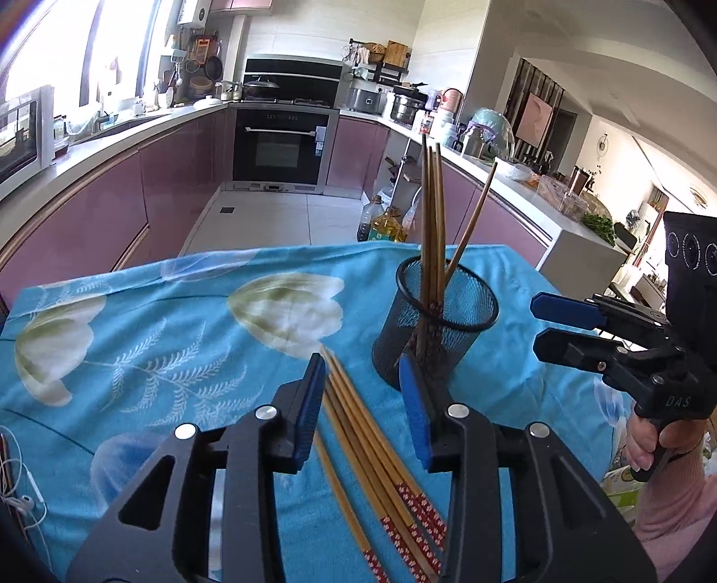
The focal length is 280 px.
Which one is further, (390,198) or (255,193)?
(255,193)

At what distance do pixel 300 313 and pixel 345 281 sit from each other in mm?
78

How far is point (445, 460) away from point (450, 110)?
6.284 ft

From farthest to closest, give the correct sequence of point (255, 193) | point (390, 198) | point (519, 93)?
point (519, 93), point (255, 193), point (390, 198)

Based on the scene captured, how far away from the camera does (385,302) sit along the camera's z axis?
1.080ft

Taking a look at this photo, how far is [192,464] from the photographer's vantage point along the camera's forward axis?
5.1 centimetres

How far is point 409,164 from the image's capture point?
5.262 feet

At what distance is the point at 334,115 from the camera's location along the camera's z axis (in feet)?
6.276

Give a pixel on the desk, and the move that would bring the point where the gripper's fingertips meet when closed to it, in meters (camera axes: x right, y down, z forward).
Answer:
(516,269), offset (0.306, -0.074, 0.355)

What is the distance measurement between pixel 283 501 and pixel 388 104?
2612mm

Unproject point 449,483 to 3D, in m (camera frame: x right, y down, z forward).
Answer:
(0.072, 0.159, 0.176)

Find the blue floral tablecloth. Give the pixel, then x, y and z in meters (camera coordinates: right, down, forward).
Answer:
(157,350), at (-0.191, 0.057, 0.202)

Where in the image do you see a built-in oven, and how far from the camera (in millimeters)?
(282,148), 2030 millimeters

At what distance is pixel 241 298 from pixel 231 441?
0.788 ft

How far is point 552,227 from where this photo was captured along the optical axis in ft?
2.002

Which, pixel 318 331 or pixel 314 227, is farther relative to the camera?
pixel 314 227

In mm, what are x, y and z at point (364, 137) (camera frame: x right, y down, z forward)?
(25, -1294, 2094)

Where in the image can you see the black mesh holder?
(439,323)

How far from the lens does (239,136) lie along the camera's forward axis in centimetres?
185.0

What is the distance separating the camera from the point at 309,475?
166mm

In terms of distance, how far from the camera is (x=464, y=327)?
17.9cm
